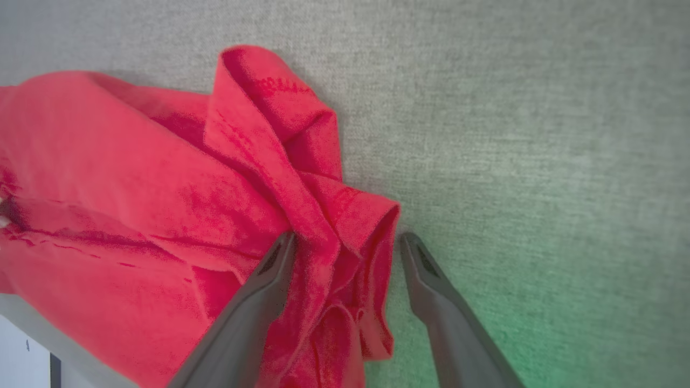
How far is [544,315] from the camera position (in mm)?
81

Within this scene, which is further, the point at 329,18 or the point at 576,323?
the point at 329,18

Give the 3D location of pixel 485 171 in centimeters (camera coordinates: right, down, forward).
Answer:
(4.6, -0.7, 8.6)

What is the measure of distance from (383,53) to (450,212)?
6.1 cm

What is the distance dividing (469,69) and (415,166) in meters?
0.036

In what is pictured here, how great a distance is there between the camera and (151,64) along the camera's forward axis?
134 millimetres

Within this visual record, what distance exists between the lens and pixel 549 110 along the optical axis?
8.0 cm

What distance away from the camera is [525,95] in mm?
82

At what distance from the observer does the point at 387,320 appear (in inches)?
3.98

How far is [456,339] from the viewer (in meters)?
0.063

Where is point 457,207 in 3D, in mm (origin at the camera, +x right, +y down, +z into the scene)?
(38, 5, 89)

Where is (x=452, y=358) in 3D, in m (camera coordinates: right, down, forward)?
(0.025, 0.038, 0.061)

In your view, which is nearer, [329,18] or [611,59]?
[611,59]

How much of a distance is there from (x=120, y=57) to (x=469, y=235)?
0.652 ft

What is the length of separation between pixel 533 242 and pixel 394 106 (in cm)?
6.3

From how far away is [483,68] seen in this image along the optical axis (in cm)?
8.5

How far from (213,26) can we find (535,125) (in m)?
0.138

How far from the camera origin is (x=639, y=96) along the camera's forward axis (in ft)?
0.238

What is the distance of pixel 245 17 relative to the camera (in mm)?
114
